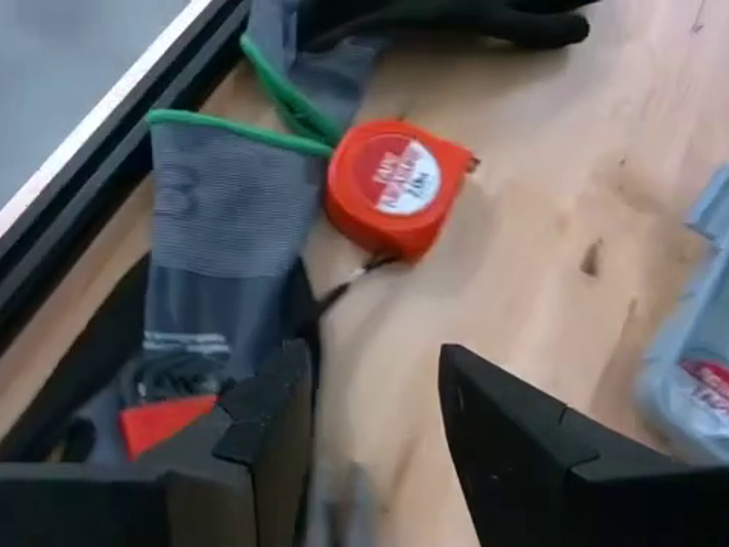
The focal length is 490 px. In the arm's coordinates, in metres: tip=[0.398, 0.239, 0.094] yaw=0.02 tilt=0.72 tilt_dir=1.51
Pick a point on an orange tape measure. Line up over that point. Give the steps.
Orange tape measure: pixel (398, 186)
Spot straight below the gripper: (344, 414)
Offset right in the image: about 0.023 m
Offset up in the image: about 0.095 m
Image right, in the arm's axes = (cos(yaw), sin(yaw)) = (cos(0.02), sin(0.02)) = (1.000, 0.020)
Image up, in the arm's axes = (-sin(yaw), cos(yaw)) = (-0.020, 1.000)
Move = offset right * image right + offset up * image up = 0.023 * (1.000, 0.020) + 0.095 * (-0.020, 1.000) = (0.021, 0.095) m
Target = tip + move = (0.398, 0.239) + (0.021, 0.095) = (0.419, 0.334) m
Distance to move = sqrt(0.021^2 + 0.095^2) = 0.097 m
Lined up before moving (within 0.02 m)? 0.097 >= 0.02, so no
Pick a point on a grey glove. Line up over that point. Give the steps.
Grey glove: pixel (217, 213)
Spot straight below the gripper: (344, 414)
Offset right in the image: about -0.054 m
Offset up in the image: about 0.078 m
Image right, in the arm's axes = (cos(yaw), sin(yaw)) = (cos(0.02), sin(0.02)) = (1.000, 0.020)
Image up, in the arm's axes = (-sin(yaw), cos(yaw)) = (-0.020, 1.000)
Move = offset right * image right + offset up * image up = -0.054 * (1.000, 0.020) + 0.078 * (-0.020, 1.000) = (-0.056, 0.077) m
Target = tip + move = (0.398, 0.239) + (-0.056, 0.077) = (0.342, 0.316) m
Distance to move = sqrt((-0.056)^2 + 0.077^2) = 0.095 m
Lined up before moving (within 0.02 m)? 0.095 >= 0.02, so no
